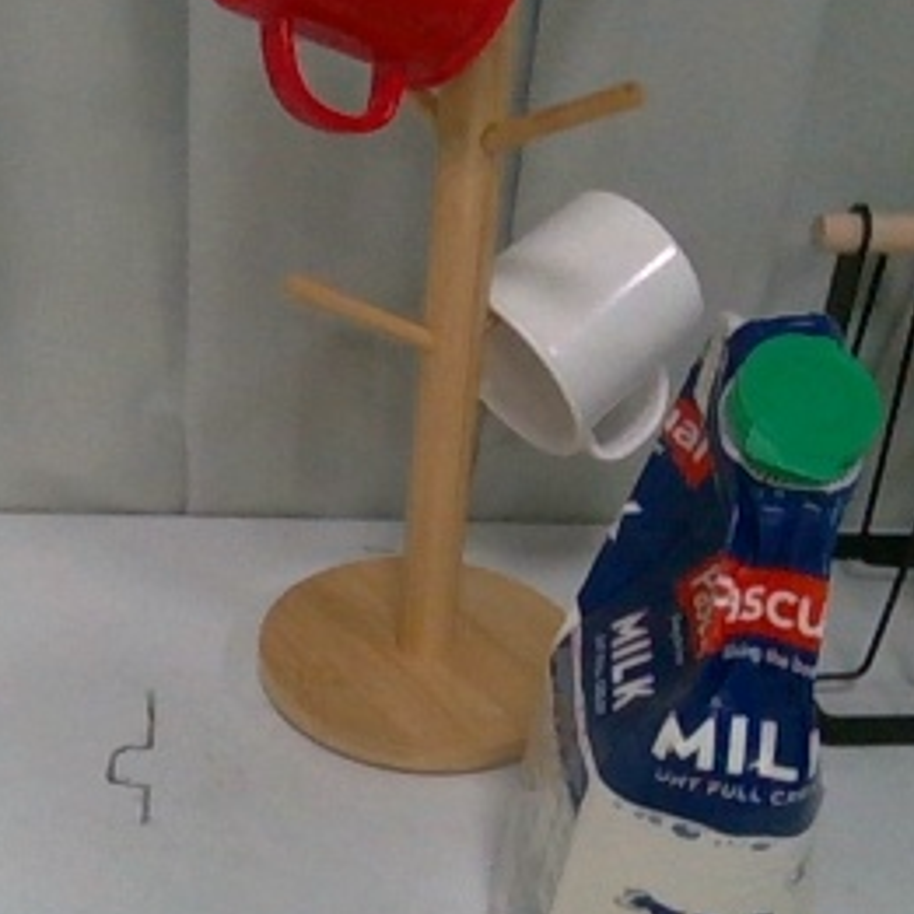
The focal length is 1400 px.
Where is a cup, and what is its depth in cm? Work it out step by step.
Location: (593, 299)
Opposite edges: (581, 449), (608, 195)
Apparent span = √((608 − 581)² + (449 − 195)²) = 255 px
Actual span ≈ 8.8 cm
Depth = focal length × actual span / apparent span = 1400 × 8.8 / 255 = 48.3 cm
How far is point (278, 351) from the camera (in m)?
0.569
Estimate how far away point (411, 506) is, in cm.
50.0
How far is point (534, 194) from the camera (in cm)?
52.5
